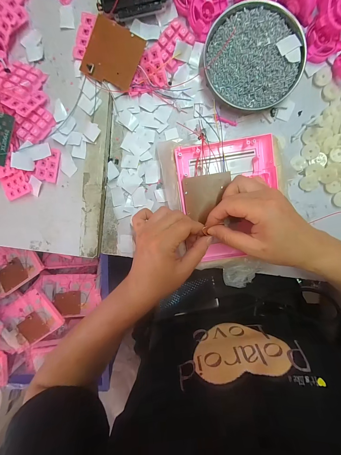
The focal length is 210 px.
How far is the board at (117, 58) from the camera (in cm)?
29.4
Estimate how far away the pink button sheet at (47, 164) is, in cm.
32.0
